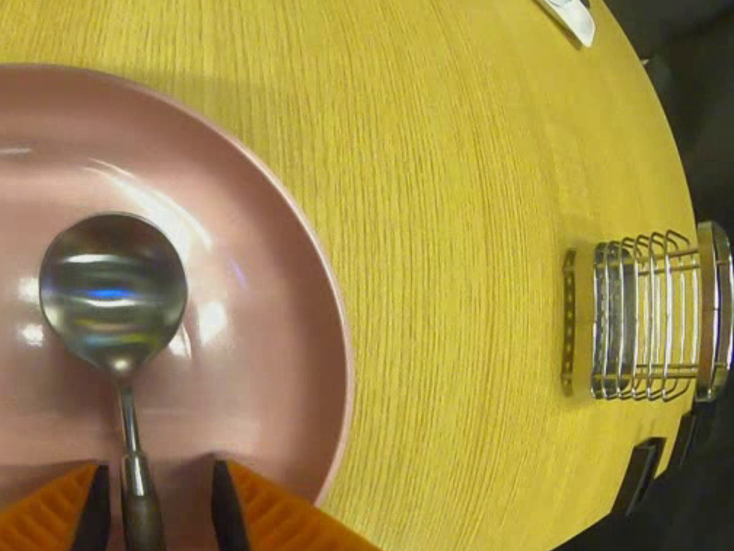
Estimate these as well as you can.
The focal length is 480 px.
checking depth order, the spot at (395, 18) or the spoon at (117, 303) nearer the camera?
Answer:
The spoon at (117, 303).
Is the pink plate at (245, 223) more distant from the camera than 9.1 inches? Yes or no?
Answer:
No.
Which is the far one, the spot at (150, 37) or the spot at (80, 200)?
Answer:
The spot at (150, 37).
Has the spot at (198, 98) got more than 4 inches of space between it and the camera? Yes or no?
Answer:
Yes.
